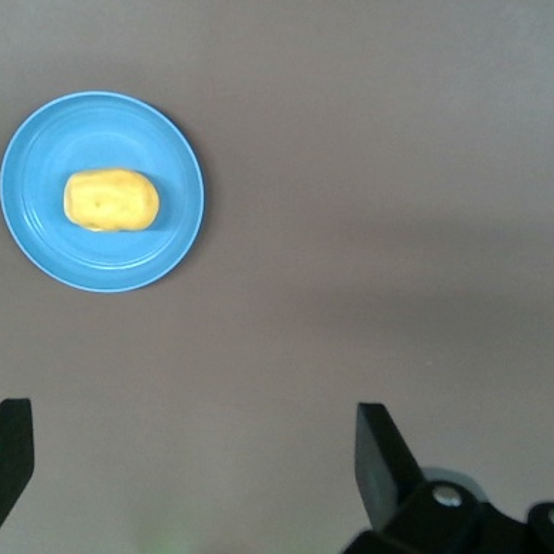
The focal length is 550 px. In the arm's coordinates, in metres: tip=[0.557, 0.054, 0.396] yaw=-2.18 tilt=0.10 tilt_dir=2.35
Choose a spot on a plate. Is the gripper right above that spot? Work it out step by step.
Plate: pixel (91, 130)
Where the gripper would land: (227, 191)
Gap right in the image ≈ -0.130 m
Gap up in the image ≈ 0.063 m
Image right, in the arm's axes = (cos(yaw), sin(yaw)) = (cos(-2.18), sin(-2.18)) = (-0.572, -0.820)
Image up, in the arm's axes = (-sin(yaw), cos(yaw)) = (0.820, -0.572)
Move = gap right × image right + gap up × image up = -0.130 × (-0.572, -0.820) + 0.063 × (0.820, -0.572) = (0.126, 0.071) m
Target = tip + move = (0.557, 0.054) + (0.126, 0.071) = (0.683, 0.125) m
Length of the move = √(0.126² + 0.071²) = 0.145 m
Lined up (within 0.02 m)? 0.145 ≥ 0.02, so no
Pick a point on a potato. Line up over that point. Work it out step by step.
Potato: pixel (113, 198)
Where the gripper would land: (227, 191)
Gap right in the image ≈ -0.103 m
Gap up in the image ≈ 0.004 m
Image right, in the arm's axes = (cos(yaw), sin(yaw)) = (cos(-2.18), sin(-2.18)) = (-0.572, -0.820)
Image up, in the arm's axes = (-sin(yaw), cos(yaw)) = (0.820, -0.572)
Move = gap right × image right + gap up × image up = -0.103 × (-0.572, -0.820) + 0.004 × (0.820, -0.572) = (0.062, 0.082) m
Target = tip + move = (0.557, 0.054) + (0.062, 0.082) = (0.619, 0.136) m
Length of the move = √(0.062² + 0.082²) = 0.103 m
Lined up already (within 0.02 m)? 0.103 ≥ 0.02, so no
